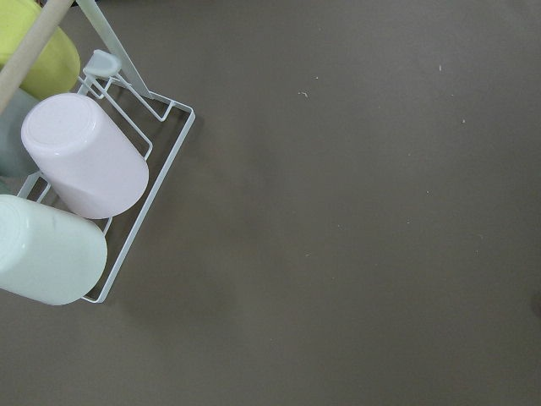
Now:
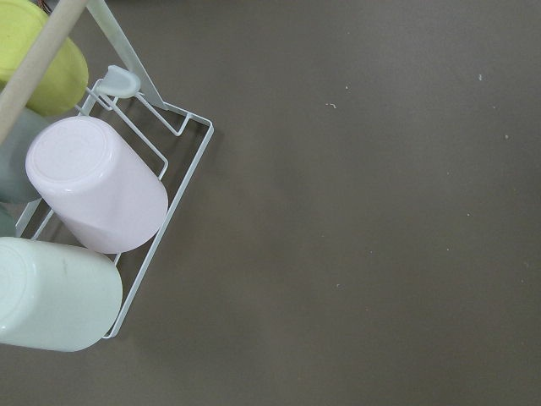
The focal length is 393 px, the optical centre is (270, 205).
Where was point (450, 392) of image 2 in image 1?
[409, 351]
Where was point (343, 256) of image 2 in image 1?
[312, 230]
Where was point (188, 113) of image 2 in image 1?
[172, 101]
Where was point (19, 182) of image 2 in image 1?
[18, 155]
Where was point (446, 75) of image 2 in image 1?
[409, 66]
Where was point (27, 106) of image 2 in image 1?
[24, 88]
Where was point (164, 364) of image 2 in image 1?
[147, 327]
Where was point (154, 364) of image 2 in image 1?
[138, 327]
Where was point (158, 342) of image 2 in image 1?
[142, 307]
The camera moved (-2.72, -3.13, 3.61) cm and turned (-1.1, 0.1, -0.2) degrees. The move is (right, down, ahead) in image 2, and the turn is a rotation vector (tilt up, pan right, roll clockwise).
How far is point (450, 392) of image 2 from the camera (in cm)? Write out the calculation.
Same point in image 1: (409, 351)
Lens distortion: small
Corrected for the turn = (409, 351) rotated by (1.1, -0.1, 0.2) degrees = (407, 343)
Shift in y = 343 - 392 = -49 px
Pixels from centre = 343 - 205 = 138 px
Depth = (focal length * move down - pixels from centre * move ahead) / shift = (393 * (-3.13) - 138 * 3.61) / (-49) = (-1230.09 - 498.18) / (-49) = -1728.27 / (-49) = 35.3 cm
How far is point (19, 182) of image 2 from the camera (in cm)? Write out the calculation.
Same point in image 1: (18, 155)
Lens distortion: small
Corrected for the turn = (18, 155) rotated by (1.1, -0.1, 0.2) degrees = (17, 146)
Shift in y = 146 - 182 = -36 px
Pixels from centre = 146 - 205 = -59 px
Depth = (focal length * move down - pixels from centre * move ahead) / shift = (393 * (-3.13) - (-59) * 3.61) / (-36) = (-1230.09 - (-212.99)) / (-36) = -1017.1 / (-36) = 28.3 cm
